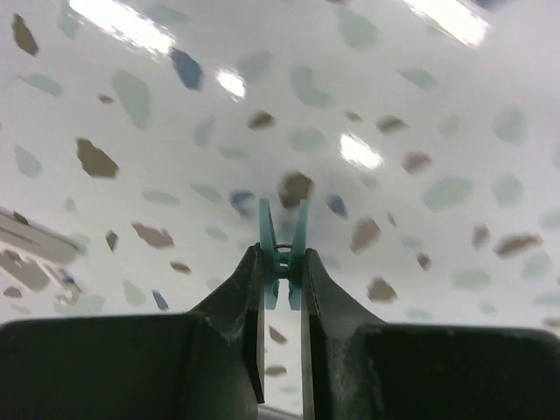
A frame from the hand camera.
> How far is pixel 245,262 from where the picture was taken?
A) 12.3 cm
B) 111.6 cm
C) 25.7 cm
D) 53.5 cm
A)
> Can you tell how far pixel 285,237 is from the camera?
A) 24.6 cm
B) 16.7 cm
B)
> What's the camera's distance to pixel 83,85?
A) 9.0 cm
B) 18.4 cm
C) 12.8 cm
C)
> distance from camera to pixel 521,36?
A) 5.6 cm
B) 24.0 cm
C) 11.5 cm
C)
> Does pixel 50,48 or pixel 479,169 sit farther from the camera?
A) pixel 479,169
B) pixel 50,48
A)
